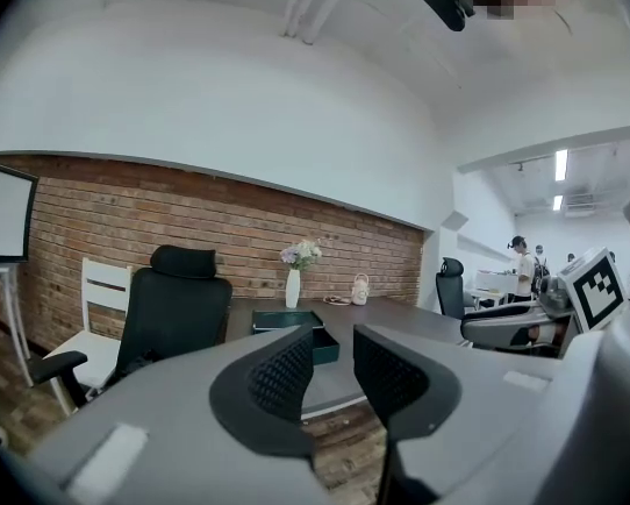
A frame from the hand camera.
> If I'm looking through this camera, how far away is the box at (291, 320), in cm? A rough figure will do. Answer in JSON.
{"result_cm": 61}
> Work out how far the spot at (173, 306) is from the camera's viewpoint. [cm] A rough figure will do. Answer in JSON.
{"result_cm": 66}
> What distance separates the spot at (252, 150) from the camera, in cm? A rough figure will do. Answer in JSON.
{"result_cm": 84}
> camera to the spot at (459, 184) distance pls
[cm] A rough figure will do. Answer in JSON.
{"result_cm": 135}
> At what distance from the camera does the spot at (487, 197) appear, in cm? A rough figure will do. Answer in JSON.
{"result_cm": 218}
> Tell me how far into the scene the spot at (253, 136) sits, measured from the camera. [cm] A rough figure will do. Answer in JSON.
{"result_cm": 83}
